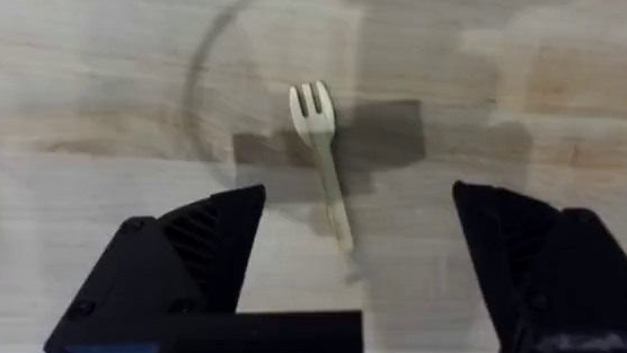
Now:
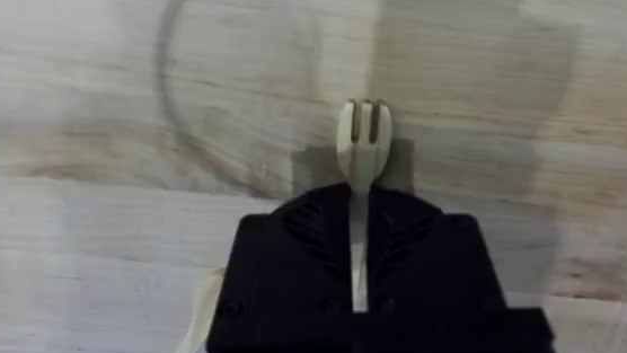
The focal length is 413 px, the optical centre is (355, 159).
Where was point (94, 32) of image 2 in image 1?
[112, 29]
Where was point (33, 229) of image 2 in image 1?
[44, 200]
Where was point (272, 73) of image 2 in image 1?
[252, 60]
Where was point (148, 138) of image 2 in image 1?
[151, 115]
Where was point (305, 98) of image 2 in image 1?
[278, 79]
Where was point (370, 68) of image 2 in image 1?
[328, 54]
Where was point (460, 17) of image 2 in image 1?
[392, 15]
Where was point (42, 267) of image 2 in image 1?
[49, 237]
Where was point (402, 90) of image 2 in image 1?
[352, 71]
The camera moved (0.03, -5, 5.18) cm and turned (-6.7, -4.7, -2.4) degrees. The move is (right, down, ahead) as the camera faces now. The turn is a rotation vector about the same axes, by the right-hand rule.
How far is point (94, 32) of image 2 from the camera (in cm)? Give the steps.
Same point in image 1: (112, 29)
Lens distortion: small
Corrected for the turn = (112, 29) rotated by (6.7, 4.7, 2.4) degrees = (152, -29)
Parallax in y = -29 - 32 = -61 px
Pixels from centre = -29 - 159 = -188 px
Depth = (focal length * move down - pixels from centre * move ahead) / parallax = (413 * (-5) - (-188) * 5.18) / (-61) = (-2065 - (-973.84)) / (-61) = -1091.16 / (-61) = 17.9 cm
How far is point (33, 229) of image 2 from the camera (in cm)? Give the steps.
Same point in image 1: (44, 200)
Lens distortion: small
Corrected for the turn = (44, 200) rotated by (6.7, 4.7, 2.4) degrees = (95, 139)
Parallax in y = 139 - 229 = -90 px
Pixels from centre = 139 - 159 = -20 px
Depth = (focal length * move down - pixels from centre * move ahead) / parallax = (413 * (-5) - (-20) * 5.18) / (-90) = (-2065 - (-103.6)) / (-90) = -1961.4 / (-90) = 21.8 cm
